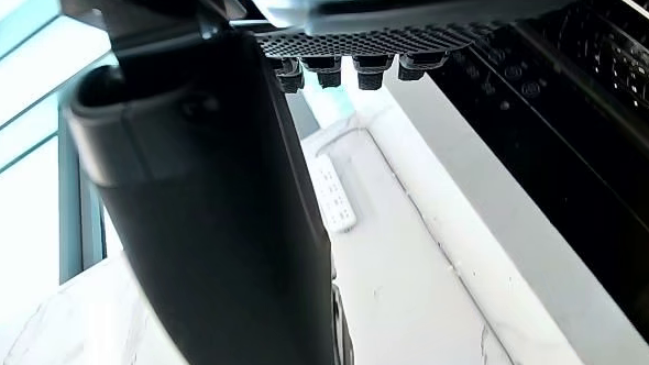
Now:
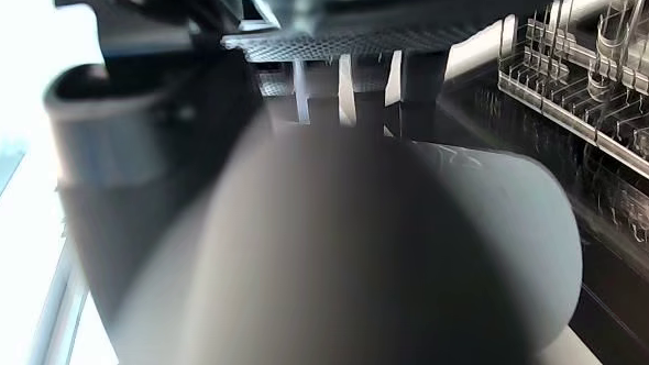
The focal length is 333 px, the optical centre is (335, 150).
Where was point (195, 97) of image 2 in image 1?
on the gripper
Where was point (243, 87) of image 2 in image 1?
on the gripper
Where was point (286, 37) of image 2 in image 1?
moved
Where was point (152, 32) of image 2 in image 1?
moved
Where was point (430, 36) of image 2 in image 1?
on the gripper
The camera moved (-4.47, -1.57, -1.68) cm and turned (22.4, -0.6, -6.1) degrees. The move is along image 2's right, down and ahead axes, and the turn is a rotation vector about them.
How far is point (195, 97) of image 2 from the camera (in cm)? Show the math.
In image 1: it moves with the camera, so can't triangulate
Estimated depth ≈ 5.2 cm
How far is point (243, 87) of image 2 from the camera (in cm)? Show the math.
In image 1: it moves with the camera, so can't triangulate
Estimated depth ≈ 6.1 cm
